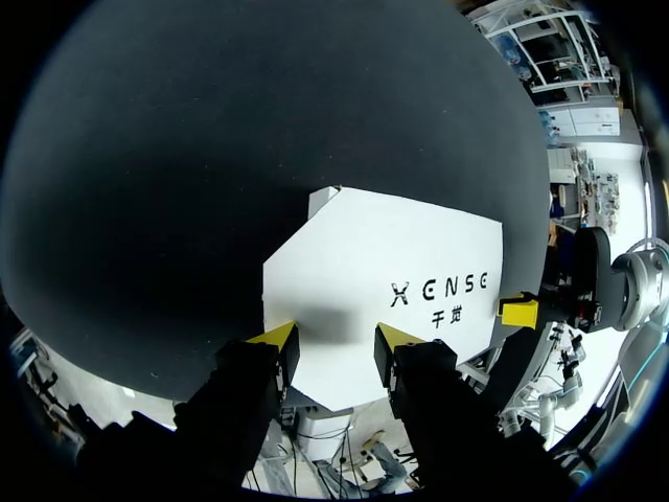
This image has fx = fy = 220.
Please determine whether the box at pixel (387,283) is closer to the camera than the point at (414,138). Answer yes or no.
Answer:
yes
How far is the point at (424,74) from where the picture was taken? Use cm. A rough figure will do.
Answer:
around 17 cm
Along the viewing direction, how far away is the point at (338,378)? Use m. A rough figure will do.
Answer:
around 0.13 m
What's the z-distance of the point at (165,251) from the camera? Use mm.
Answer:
around 111 mm
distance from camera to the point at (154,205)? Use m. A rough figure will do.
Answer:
around 0.10 m
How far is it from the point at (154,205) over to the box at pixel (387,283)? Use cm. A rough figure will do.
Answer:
around 16 cm
